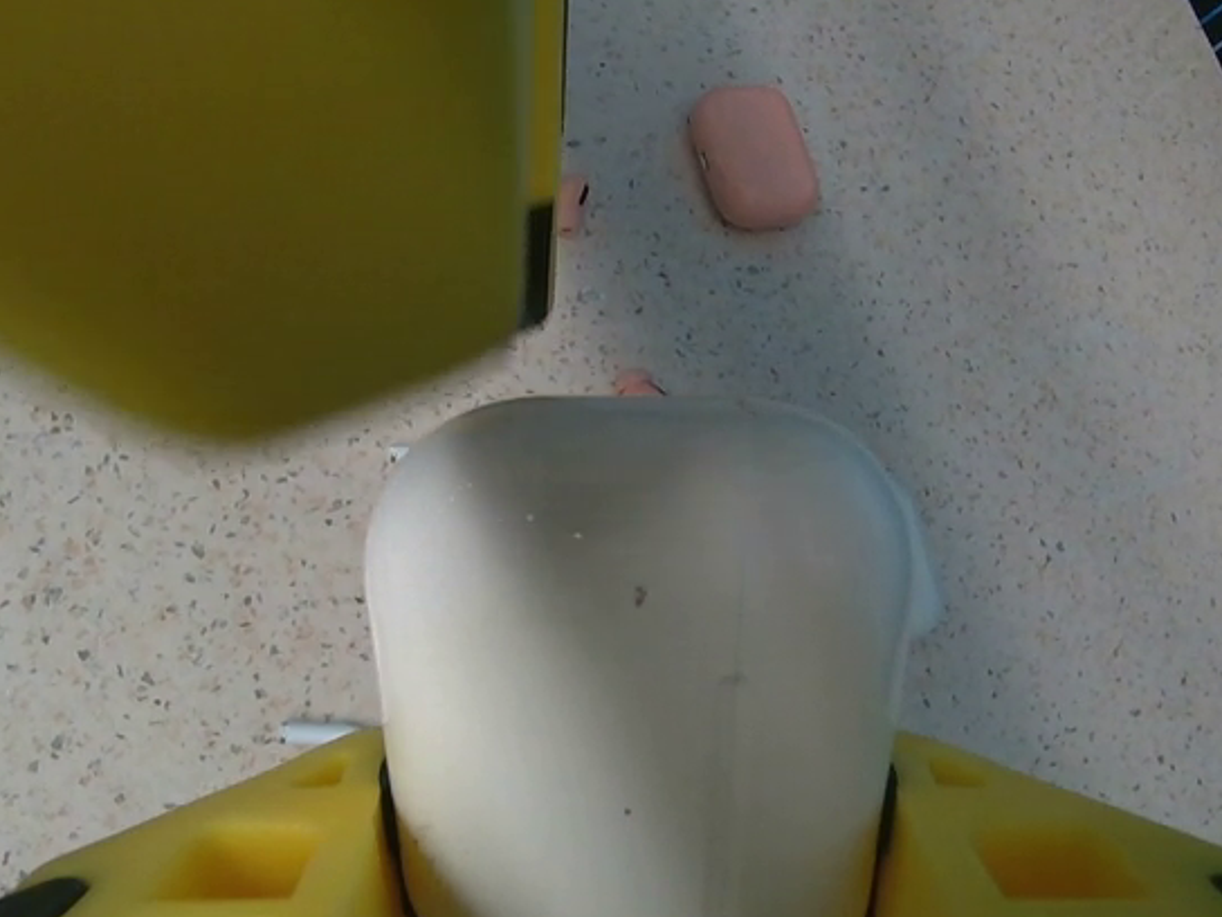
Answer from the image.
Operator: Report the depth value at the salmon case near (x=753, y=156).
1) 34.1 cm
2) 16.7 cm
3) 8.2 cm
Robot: 1) 34.1 cm
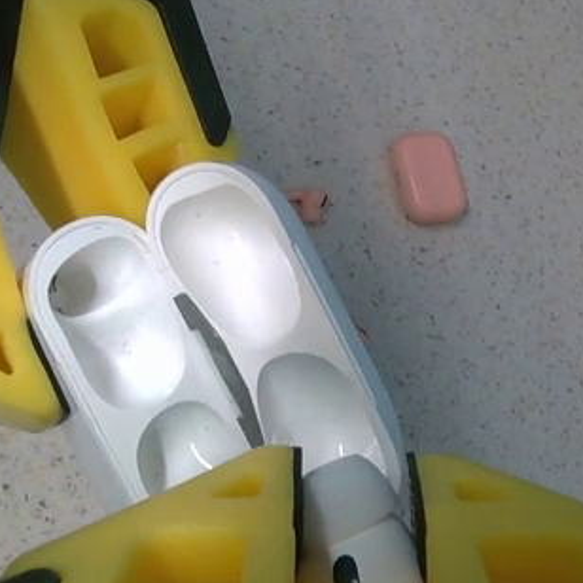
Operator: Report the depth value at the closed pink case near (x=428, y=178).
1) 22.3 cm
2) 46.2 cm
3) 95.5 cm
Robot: 2) 46.2 cm
